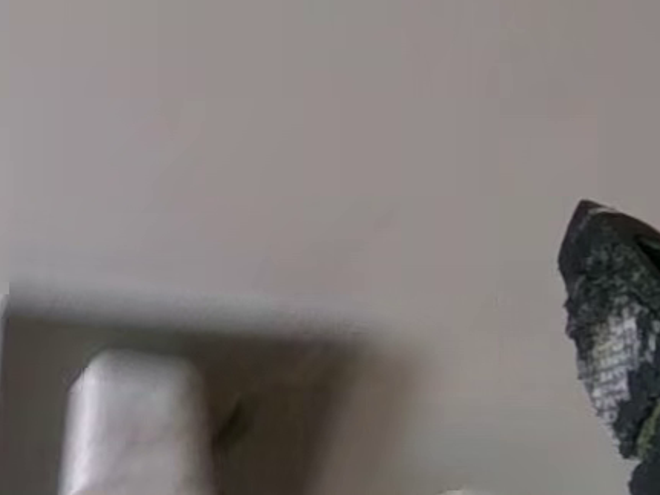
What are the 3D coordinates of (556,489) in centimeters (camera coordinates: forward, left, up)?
(29.3, -6.0, -6.7)

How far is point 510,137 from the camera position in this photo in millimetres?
239

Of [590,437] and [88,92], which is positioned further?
[590,437]

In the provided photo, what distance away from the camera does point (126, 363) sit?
0.240 metres

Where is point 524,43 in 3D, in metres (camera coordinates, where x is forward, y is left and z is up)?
(0.229, -0.040, 0.044)

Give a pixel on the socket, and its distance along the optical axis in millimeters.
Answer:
[277, 428], 259 millimeters

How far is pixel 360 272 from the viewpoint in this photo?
0.247m

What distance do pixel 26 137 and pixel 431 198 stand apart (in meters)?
0.094

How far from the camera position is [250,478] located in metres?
0.264

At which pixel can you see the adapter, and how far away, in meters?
(132, 466), 0.209 meters

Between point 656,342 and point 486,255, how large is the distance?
148 mm

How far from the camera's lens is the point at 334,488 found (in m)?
0.277

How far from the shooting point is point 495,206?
24.6 cm

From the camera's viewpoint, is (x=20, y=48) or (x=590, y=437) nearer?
(x=20, y=48)

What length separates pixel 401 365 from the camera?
0.262 m

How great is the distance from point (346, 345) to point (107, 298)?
2.41 inches

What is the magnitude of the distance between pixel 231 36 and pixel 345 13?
2.4 centimetres

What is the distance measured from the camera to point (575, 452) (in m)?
0.288
